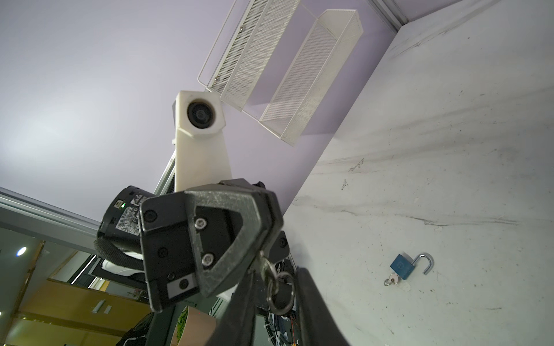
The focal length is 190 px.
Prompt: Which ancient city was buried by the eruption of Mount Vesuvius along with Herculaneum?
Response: Pompeii

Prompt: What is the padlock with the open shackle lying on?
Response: It is lying on a white, marble-patterned surface with grey veins.

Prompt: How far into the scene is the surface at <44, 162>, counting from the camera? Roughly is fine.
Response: 21 in

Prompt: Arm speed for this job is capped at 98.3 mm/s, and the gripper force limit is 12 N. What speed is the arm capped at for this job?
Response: The arm speed is capped at 98.3 mm/s.

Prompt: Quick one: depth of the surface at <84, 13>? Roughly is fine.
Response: 18 in

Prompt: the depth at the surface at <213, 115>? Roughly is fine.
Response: 6 in

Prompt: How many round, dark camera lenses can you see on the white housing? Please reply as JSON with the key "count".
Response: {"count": 1}

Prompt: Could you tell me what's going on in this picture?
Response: A tilted wide-angle view shows black and white robotic equipment by a pale veined surface with a small blue object on it, white wire baskets against a pale wall, and part of a room beyond.

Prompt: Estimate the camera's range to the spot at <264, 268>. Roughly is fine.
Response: 4 in

